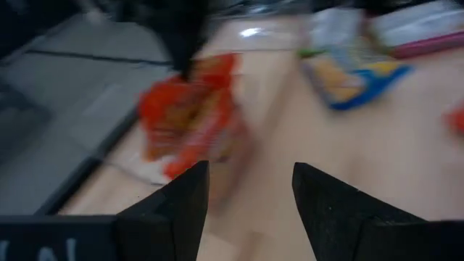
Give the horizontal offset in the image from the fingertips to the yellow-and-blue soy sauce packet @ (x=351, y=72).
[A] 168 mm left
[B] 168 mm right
[B] 168 mm right

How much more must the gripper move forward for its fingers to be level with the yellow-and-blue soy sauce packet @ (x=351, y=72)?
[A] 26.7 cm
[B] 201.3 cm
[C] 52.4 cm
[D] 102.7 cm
[A] 26.7 cm

